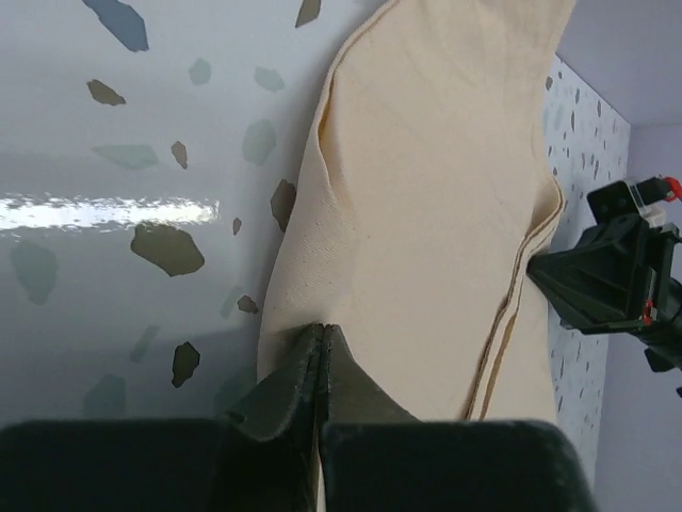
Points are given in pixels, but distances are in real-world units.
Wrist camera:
Prompt: Kindly provide the distance between point column 523, row 370 and point column 81, row 266. Use a full sentence.
Response: The real-world distance between point column 523, row 370 and point column 81, row 266 is approximately 30.4 centimeters.

Prompt: Depth check: is point column 374, row 470 in front of point column 358, row 400 from the camera's point of view?
Response: yep

Prompt: Camera distance of point column 81, row 266? Use a full sentence.
Response: The depth of point column 81, row 266 is 9.6 centimeters.

Prompt: If I'm looking through this camera, how far away is point column 330, row 29? Use a full sentence.
Response: In this image, the depth of point column 330, row 29 is roughly 14.7 centimeters.

Prompt: How much distance separates the camera from point column 187, row 400? Use a full sentence.
Response: The camera is separated from point column 187, row 400 by 12.0 centimeters.

Prompt: So how far is point column 358, row 400 from point column 187, row 400? Use a full sentence.
Response: As the crow flies, point column 358, row 400 to point column 187, row 400 is 6.4 centimeters.

Prompt: I'd like to know the distance between point column 374, row 470 and point column 305, row 130. Use a full sentence.
Response: Point column 305, row 130 lies at a distance from point column 374, row 470 of about 12.9 centimeters.

